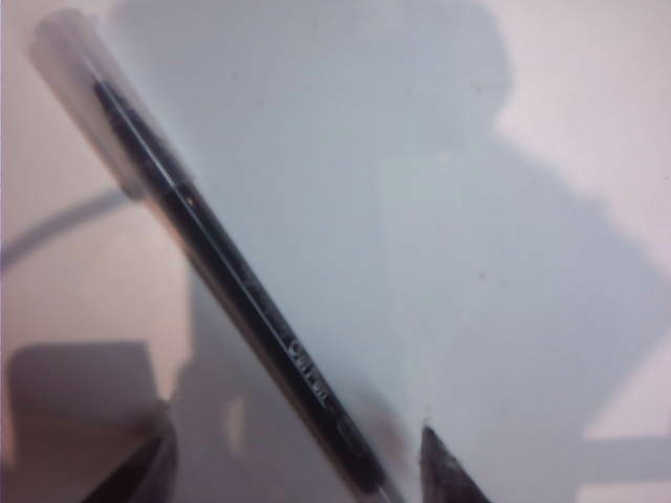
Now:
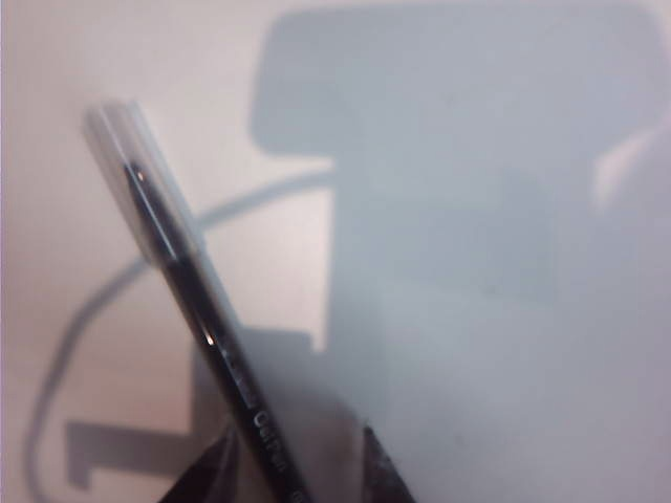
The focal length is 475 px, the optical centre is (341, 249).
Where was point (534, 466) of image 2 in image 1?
[489, 438]
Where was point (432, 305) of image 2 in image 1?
[431, 278]
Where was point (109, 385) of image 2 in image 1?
[39, 323]
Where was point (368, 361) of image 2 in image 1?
[356, 326]
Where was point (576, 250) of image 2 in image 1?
[568, 245]
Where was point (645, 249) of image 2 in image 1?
[622, 253]
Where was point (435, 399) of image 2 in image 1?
[414, 370]
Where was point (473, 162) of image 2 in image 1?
[499, 145]
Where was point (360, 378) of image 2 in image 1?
[344, 343]
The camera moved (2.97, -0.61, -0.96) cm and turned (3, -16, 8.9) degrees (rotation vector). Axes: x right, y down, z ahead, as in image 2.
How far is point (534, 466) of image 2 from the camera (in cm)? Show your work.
Same point in image 1: (489, 438)
Lens distortion: small
Corrected for the turn = (489, 438) rotated by (-3, 16, -8.9) degrees = (696, 458)
Disparity in x = 696 - 534 = 162 px
Pixels from centre = 696 - 341 = 355 px
Depth = (focal length * move right - pixels from centre * move ahead) / disparity = (475 * 2.97 - 355 * (-0.96)) / 162 = (1410.75 - (-340.8)) / 162 = 1751.55 / 162 = 10.8 cm
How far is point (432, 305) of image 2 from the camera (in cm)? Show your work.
Same point in image 1: (431, 278)
Lens distortion: small
Corrected for the turn = (431, 278) rotated by (-3, 16, -8.9) degrees = (586, 280)
Disparity in x = 586 - 432 = 154 px
Pixels from centre = 586 - 341 = 245 px
Depth = (focal length * move right - pixels from centre * move ahead) / disparity = (475 * 2.97 - 245 * (-0.96)) / 154 = (1410.75 - (-235.2)) / 154 = 1645.95 / 154 = 10.7 cm
